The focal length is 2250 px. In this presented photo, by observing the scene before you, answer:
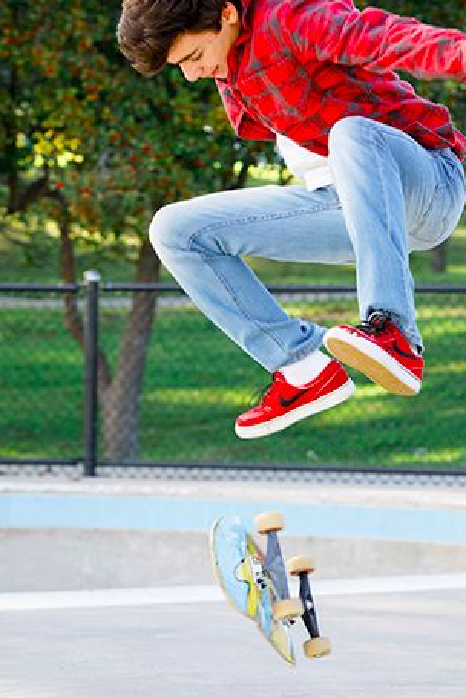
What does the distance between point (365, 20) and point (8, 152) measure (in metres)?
11.2

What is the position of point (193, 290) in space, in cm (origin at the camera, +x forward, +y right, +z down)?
(629, -11, -16)

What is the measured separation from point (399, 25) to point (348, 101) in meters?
0.64

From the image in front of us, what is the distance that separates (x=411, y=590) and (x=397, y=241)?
368 centimetres

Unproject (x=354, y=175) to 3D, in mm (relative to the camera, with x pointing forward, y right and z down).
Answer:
(5675, 307, -439)

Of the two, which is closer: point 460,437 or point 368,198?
point 368,198

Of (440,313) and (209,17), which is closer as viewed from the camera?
(209,17)

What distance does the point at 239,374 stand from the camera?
23.2 metres

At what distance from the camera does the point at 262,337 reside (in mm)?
6259

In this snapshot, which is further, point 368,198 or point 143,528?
point 143,528

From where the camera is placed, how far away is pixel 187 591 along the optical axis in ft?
30.3

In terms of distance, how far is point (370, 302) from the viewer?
579 cm

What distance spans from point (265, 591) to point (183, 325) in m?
19.0

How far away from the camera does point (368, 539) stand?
38.8ft

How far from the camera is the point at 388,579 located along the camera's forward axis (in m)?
9.50

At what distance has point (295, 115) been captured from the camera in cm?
582

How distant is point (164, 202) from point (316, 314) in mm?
12405

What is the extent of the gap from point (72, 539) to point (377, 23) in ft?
23.7

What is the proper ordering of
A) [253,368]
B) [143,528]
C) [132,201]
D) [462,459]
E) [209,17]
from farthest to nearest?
[253,368], [462,459], [132,201], [143,528], [209,17]

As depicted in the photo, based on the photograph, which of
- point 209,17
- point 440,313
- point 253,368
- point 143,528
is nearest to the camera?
point 209,17

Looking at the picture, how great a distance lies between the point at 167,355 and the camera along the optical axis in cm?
2525

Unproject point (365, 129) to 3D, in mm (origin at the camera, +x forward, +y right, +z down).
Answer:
(5690, 335, -556)

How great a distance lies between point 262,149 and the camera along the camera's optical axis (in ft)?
49.2
